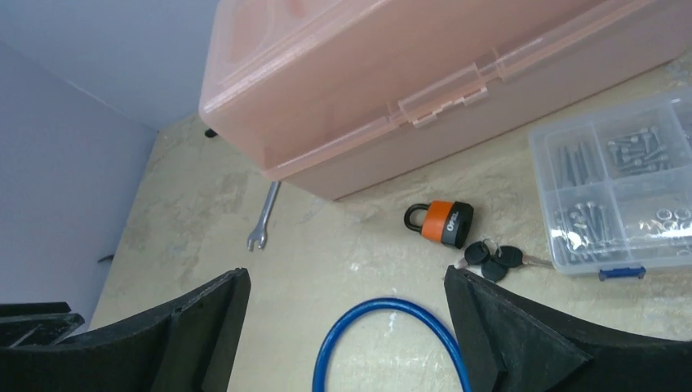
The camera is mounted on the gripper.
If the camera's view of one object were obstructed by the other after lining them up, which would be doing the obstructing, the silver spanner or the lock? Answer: the lock
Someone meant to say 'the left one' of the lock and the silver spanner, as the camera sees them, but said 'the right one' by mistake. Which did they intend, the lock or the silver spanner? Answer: the silver spanner
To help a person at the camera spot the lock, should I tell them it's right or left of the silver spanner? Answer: right
